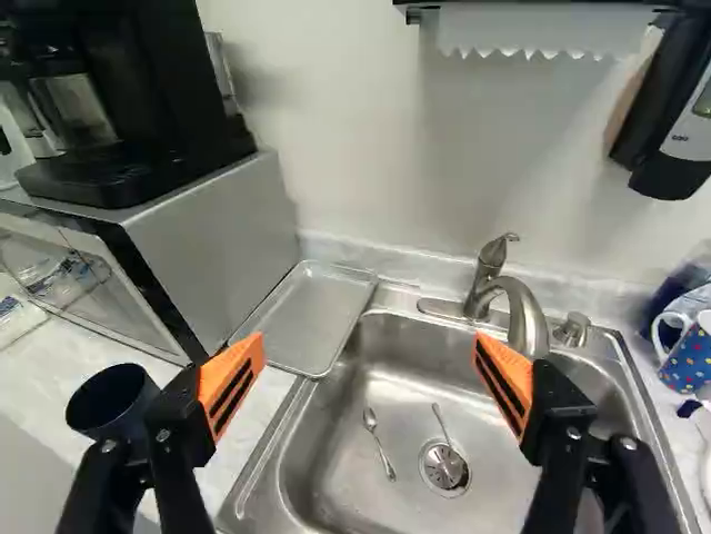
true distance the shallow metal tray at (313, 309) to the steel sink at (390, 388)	29.3 centimeters
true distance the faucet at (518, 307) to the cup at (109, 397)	57.9 centimeters
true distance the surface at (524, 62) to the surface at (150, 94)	56.0 centimeters
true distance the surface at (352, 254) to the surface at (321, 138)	28.9 centimeters
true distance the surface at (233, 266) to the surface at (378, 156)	37.9 centimeters
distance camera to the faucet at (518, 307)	37.6 centimeters
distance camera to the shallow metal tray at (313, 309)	64.7 centimeters
